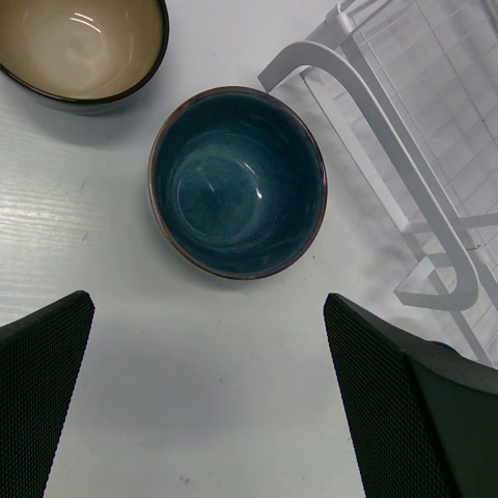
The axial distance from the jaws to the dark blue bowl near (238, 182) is 0.190m.
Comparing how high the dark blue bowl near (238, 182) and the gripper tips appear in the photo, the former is higher.
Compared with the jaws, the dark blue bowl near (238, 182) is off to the right.
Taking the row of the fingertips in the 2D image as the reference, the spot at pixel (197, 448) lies below it.
